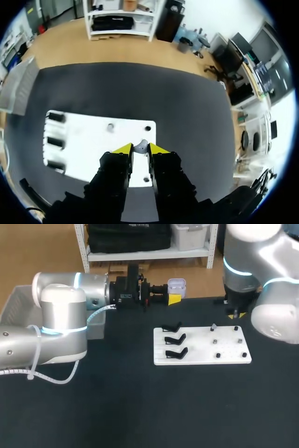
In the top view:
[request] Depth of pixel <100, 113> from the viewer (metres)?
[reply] 0.219 m
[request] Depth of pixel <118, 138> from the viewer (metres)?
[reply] 0.202 m
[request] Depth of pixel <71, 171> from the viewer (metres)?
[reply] 0.149 m
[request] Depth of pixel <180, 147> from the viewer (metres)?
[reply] 0.225 m
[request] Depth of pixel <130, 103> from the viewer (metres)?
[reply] 0.241 m
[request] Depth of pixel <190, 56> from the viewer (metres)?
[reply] 1.618 m
